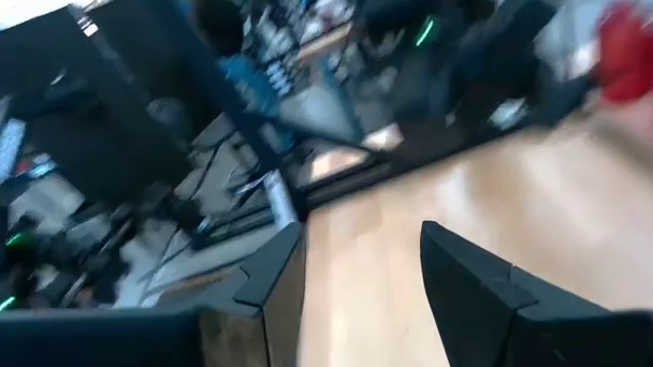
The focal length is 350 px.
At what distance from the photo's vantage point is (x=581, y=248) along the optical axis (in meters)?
0.393

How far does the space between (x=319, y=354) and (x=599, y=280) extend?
0.324 metres

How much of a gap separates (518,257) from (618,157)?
0.204 metres

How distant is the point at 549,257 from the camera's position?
40.2 cm

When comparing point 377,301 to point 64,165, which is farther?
point 64,165

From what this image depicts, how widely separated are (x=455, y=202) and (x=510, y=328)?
0.502m

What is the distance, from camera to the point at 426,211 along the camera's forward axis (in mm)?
547

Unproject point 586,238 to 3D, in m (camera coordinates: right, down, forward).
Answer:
(0.298, 0.063, 0.398)

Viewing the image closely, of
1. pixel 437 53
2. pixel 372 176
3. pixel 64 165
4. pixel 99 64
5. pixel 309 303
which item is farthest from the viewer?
pixel 99 64

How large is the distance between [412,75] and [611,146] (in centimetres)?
36.5

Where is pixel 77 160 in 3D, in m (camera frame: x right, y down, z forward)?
(-1.868, -0.174, 2.576)

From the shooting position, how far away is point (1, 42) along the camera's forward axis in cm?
235.5

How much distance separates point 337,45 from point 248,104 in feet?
4.512

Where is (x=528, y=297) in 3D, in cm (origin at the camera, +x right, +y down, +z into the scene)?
(3.6, 2.0, 6.2)

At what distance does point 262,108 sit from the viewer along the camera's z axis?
1.886 ft

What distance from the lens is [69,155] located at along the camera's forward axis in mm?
2542

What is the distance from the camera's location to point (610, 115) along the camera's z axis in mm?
464

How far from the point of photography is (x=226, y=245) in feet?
2.496

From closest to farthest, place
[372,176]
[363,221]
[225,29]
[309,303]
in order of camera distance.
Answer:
[309,303] → [363,221] → [372,176] → [225,29]

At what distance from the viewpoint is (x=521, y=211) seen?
46.6 centimetres

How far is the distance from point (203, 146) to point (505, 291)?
7.921 ft

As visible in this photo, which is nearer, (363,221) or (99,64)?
(363,221)

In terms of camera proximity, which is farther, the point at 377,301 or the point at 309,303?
the point at 309,303
